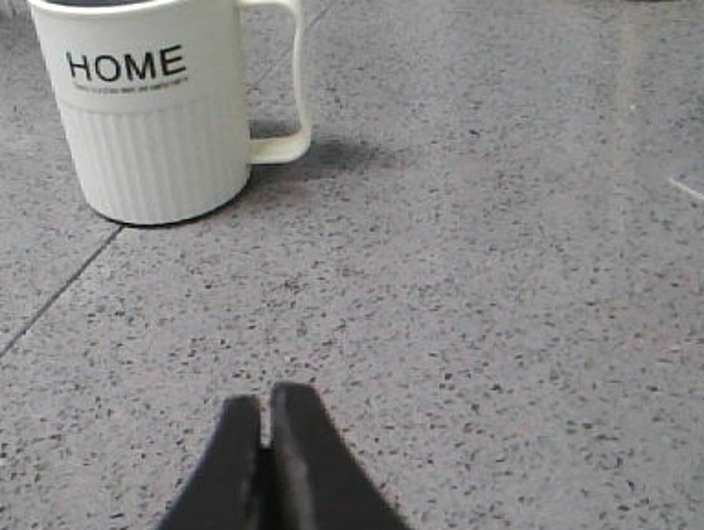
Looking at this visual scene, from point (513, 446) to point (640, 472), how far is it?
0.034 m

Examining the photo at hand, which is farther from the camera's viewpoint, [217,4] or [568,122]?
[568,122]

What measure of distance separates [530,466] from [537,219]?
4.89 inches

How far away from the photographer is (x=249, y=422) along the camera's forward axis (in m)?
0.104

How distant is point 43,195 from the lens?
0.394 meters

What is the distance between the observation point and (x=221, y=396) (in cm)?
29.3

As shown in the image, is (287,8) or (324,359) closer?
(324,359)

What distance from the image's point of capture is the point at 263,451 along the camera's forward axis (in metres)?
0.098

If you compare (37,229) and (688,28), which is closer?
(37,229)

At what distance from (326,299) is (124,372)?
0.077m

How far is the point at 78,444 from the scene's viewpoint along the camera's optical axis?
0.914 feet

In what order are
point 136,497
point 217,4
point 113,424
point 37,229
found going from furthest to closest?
point 37,229
point 217,4
point 113,424
point 136,497

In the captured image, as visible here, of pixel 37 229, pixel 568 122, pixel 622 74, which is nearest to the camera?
pixel 37 229

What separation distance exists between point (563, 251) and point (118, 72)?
17.8cm

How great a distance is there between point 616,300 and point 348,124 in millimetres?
164

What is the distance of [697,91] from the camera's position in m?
0.445

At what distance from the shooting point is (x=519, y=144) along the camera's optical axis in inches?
16.24

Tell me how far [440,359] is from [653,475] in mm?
71

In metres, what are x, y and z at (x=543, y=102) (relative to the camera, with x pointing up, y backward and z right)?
(0.078, -0.443, 0.091)

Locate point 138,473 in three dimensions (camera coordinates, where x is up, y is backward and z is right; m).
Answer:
(-0.062, -0.269, -0.063)

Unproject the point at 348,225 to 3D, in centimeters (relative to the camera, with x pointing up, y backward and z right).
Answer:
(1.6, -36.7, -0.2)

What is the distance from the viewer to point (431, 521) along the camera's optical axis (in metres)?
0.254

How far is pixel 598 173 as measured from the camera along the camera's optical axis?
0.390m
